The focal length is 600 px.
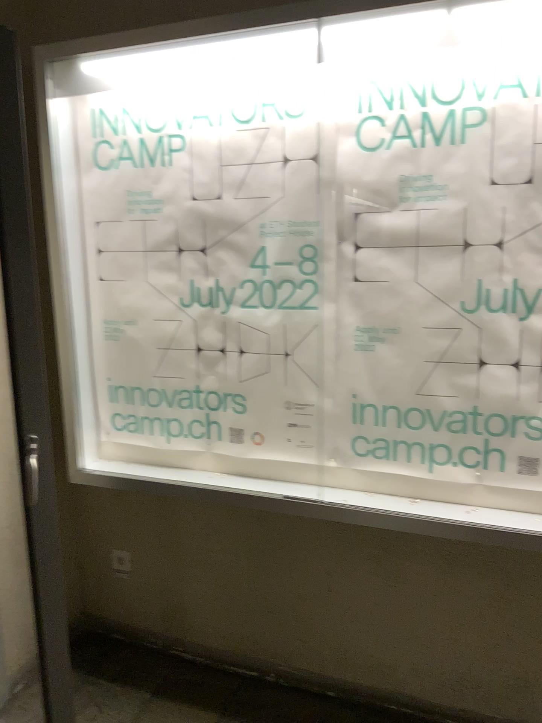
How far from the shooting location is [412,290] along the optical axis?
5.86 ft

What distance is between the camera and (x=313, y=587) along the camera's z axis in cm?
212

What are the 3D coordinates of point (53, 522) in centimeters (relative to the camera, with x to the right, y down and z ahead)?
(-61, 47, 169)

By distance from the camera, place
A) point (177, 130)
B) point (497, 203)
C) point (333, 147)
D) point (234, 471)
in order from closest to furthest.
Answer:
point (497, 203)
point (333, 147)
point (177, 130)
point (234, 471)

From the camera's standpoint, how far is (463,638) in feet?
6.35

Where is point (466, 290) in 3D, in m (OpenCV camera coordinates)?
(0.56, -0.18, 1.73)

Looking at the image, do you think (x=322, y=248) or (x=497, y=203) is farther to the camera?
(x=322, y=248)

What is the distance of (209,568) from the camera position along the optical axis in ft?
7.42

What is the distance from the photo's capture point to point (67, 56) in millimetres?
2051

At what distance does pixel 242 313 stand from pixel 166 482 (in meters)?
0.66

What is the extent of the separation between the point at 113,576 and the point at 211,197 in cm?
155

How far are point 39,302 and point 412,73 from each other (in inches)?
47.5

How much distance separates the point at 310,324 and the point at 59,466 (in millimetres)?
979

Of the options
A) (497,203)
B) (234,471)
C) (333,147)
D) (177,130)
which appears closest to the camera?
(497,203)

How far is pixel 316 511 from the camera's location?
1945 millimetres

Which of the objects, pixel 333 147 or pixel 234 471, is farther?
pixel 234 471

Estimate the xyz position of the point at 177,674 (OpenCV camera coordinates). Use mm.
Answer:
(-345, 1205, 2262)

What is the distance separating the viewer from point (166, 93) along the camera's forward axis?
1.93 metres

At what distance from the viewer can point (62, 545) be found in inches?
96.8

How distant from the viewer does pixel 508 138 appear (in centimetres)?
163

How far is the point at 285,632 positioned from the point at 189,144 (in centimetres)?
174

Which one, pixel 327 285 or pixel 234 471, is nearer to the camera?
pixel 327 285

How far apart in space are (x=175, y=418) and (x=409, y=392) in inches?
33.1
